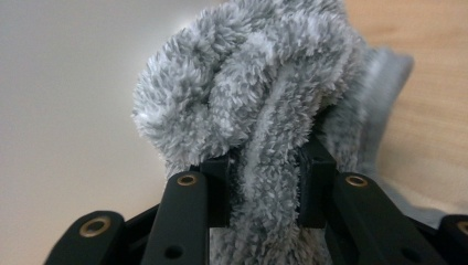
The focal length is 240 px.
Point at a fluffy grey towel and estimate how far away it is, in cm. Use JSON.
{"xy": [270, 60], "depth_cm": 7.6}
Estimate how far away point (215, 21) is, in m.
0.081
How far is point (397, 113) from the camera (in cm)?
13.9
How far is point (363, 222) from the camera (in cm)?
5.5
